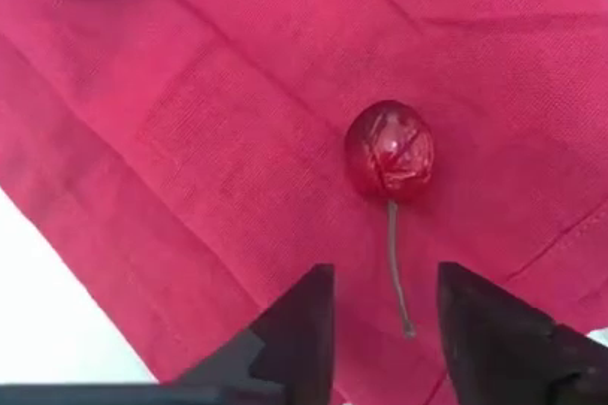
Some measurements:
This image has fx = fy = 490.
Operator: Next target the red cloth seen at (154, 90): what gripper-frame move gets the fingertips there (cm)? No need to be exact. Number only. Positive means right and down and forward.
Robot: -6, -4, 3
